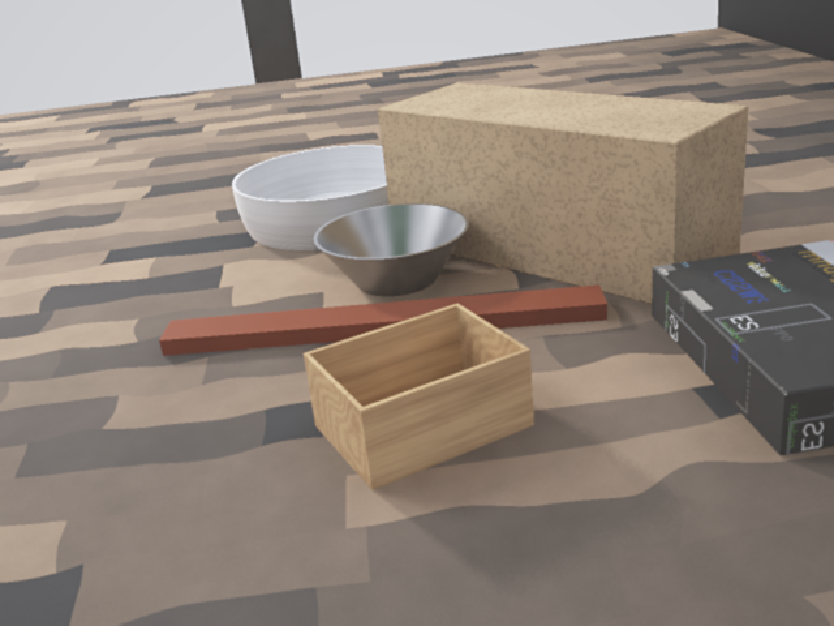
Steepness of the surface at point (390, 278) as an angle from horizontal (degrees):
56 degrees
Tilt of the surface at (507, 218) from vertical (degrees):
0 degrees
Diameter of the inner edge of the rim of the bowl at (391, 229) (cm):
8.8 cm
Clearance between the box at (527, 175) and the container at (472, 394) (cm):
11.1 cm
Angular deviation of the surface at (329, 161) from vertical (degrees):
3 degrees
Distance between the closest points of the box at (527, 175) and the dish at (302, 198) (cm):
0.6 cm
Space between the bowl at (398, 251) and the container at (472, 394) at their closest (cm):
8.0 cm
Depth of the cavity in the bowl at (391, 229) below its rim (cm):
3.0 cm
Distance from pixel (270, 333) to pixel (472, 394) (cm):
15.1 cm
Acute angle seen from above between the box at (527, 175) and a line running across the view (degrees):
43 degrees
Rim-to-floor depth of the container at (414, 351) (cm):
3.5 cm
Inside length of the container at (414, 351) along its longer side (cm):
7.4 cm
